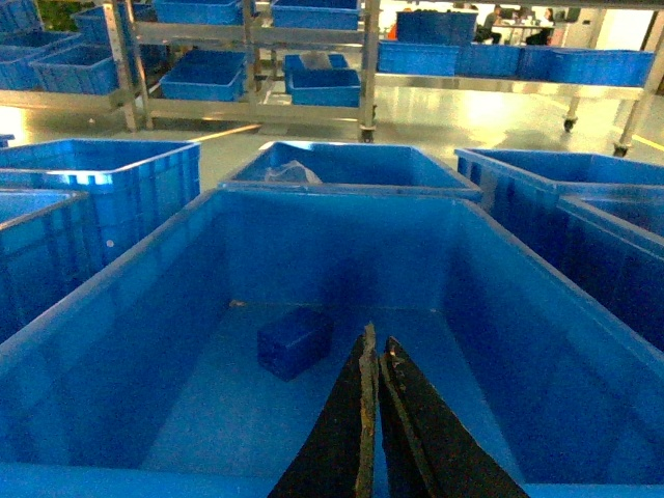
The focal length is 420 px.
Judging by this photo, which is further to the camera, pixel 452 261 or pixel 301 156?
pixel 301 156

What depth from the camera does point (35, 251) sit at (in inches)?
15.96

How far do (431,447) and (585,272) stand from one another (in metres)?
0.512

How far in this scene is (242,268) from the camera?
1.811ft

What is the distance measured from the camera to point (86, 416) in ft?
0.792

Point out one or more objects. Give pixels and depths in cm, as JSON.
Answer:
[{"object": "blue bin", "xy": [125, 311], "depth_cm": 28.5}]

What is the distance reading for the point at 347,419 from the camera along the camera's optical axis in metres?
0.071

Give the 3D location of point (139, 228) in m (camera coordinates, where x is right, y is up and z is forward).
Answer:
(-0.329, 0.049, 0.679)

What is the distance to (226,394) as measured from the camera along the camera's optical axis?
409mm

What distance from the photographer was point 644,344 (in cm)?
22.1

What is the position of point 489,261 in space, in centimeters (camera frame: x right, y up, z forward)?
(14.6, -0.3, 41.2)

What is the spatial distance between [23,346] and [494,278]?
1.181ft

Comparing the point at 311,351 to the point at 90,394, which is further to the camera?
the point at 311,351

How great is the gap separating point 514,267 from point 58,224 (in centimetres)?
45.6

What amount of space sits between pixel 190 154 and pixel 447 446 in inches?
37.29

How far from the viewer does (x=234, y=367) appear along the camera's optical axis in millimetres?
447

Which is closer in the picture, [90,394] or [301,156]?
[90,394]

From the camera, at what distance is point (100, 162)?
0.975 metres
